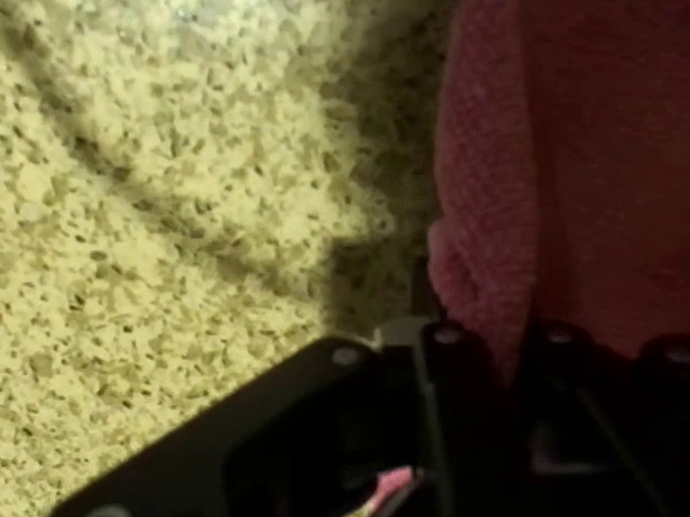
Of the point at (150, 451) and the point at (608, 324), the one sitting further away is the point at (608, 324).
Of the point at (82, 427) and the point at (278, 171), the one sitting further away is the point at (82, 427).
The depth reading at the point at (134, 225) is eighteen centimetres.
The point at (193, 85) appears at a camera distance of sixteen centimetres.
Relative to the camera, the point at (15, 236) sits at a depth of eighteen centimetres.
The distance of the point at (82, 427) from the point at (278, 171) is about ten centimetres.
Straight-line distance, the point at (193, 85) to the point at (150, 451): nine centimetres.
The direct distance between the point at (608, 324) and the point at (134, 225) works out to twelve centimetres.
